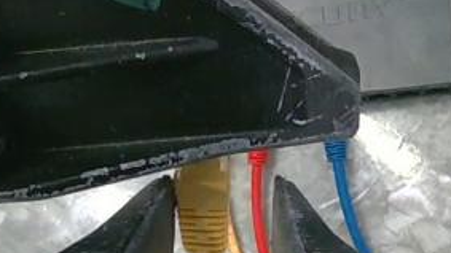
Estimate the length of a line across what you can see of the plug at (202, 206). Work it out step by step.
Actual span ≈ 1.2 cm
Endpoints: (177, 206), (228, 206)
Span in pixels = 228 − 177 = 51 px
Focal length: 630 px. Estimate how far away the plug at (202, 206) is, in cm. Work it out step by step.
Distance = focal length × actual span ÷ span in pixels = 630 × 1.2 ÷ 51 = 14.8 cm
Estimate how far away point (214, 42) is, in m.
0.125
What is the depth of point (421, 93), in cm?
36.8
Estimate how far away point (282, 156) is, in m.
0.385
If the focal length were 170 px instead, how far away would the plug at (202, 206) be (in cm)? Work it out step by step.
Distance = focal length × actual span ÷ span in pixels = 170 × 1.2 ÷ 51 = 4.0 cm
